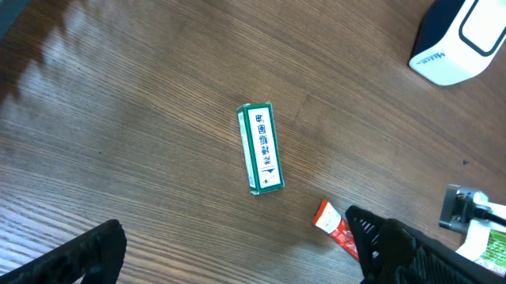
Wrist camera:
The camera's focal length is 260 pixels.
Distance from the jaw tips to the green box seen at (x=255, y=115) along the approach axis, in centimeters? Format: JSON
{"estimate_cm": 18.5}
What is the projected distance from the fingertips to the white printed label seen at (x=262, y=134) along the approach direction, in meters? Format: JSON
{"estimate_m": 0.178}
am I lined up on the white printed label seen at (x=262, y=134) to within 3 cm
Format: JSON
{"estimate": false}
